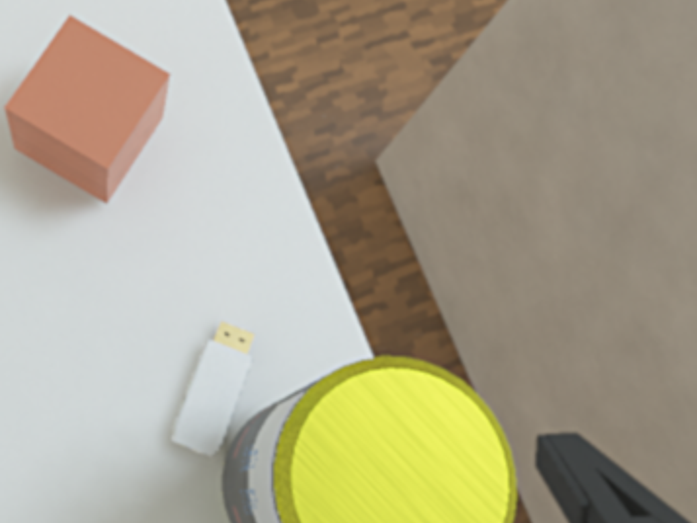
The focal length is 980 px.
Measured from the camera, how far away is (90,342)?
370 millimetres

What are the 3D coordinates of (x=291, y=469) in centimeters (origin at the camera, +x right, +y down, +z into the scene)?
(-1.5, 5.4, 25.7)

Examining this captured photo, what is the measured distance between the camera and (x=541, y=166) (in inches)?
31.03

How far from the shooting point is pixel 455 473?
0.267 metres

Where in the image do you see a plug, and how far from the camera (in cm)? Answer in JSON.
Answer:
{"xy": [213, 391], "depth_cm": 37.0}

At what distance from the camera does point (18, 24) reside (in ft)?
1.288

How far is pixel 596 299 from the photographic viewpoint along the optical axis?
2.569 ft

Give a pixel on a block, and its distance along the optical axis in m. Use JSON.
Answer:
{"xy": [86, 108], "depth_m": 0.346}

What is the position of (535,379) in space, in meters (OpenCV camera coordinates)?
(0.164, 0.106, 0.919)

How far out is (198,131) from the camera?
401 millimetres

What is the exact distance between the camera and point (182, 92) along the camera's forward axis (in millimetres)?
403

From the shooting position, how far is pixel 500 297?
92.7 cm

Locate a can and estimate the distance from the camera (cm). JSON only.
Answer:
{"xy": [375, 484], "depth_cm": 26.1}
